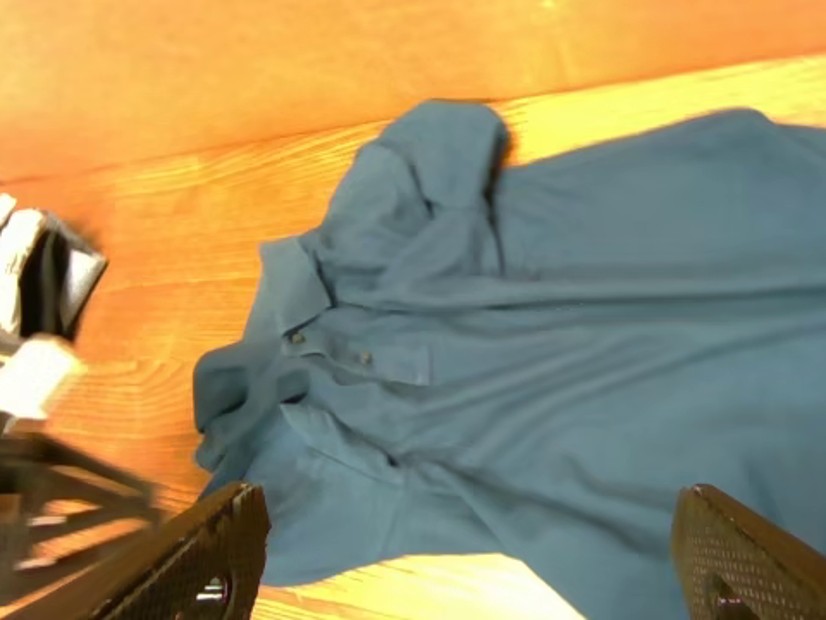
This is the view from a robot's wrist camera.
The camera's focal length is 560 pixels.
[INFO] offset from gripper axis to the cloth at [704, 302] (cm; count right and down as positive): (17.2, 9.5)
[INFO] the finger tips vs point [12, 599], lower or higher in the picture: higher
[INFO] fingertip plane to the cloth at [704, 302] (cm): 30.5
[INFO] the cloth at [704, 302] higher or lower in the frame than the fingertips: higher
